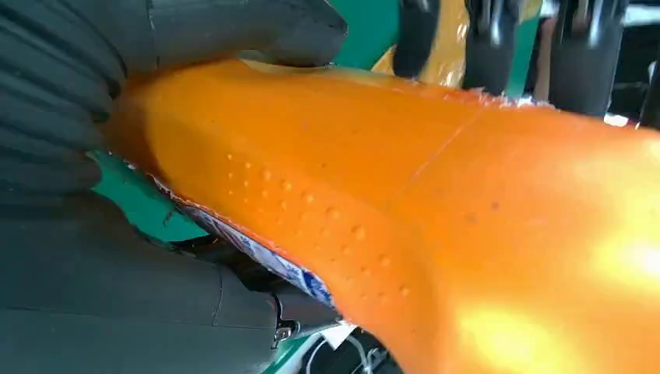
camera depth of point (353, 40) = 13.1 in.
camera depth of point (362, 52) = 13.7 in.
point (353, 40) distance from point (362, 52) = 0.8 in.
